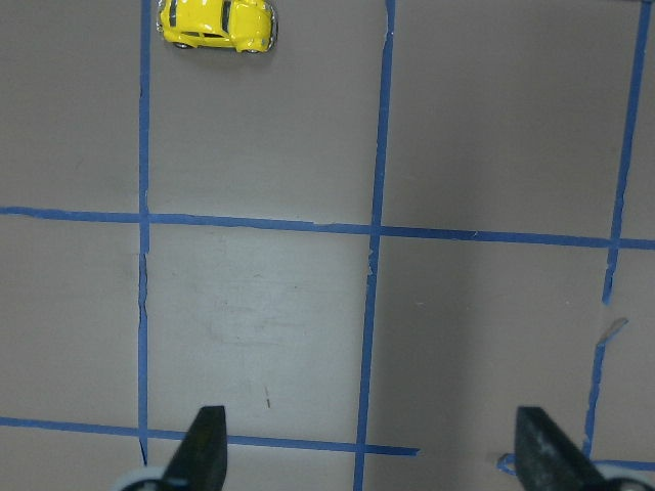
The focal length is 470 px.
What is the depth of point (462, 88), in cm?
46.5
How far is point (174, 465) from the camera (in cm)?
11.2
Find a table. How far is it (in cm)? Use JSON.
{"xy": [256, 328], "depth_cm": 50.5}
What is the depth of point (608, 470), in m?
0.509
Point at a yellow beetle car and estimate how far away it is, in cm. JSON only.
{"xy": [217, 25], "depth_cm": 43.7}
